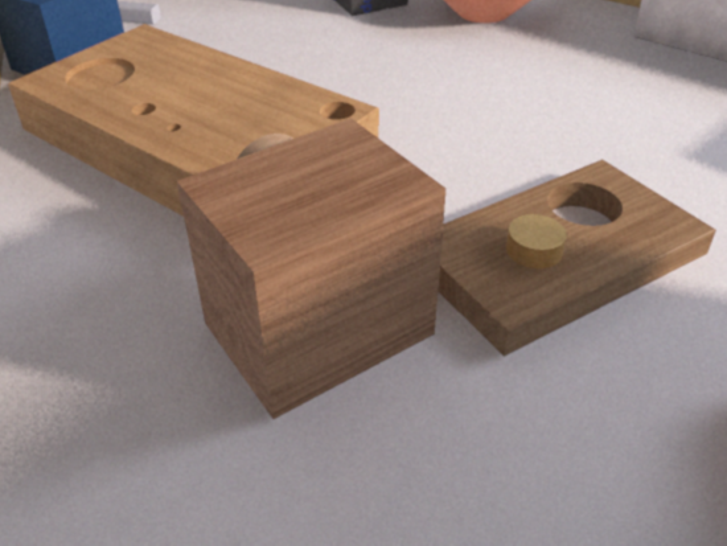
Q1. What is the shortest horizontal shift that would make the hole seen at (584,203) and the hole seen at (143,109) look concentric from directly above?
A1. about 22.7 centimeters

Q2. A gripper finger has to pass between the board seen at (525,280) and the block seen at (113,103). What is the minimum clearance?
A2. about 6.1 centimeters

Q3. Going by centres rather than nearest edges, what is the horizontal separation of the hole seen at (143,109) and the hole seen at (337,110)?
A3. about 10.3 centimeters

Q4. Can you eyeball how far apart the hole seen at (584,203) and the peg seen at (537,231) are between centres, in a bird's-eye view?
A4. about 4.4 centimeters

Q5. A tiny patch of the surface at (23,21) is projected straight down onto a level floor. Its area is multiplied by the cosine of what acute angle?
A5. about 90 degrees

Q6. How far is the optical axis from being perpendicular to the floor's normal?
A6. about 42 degrees

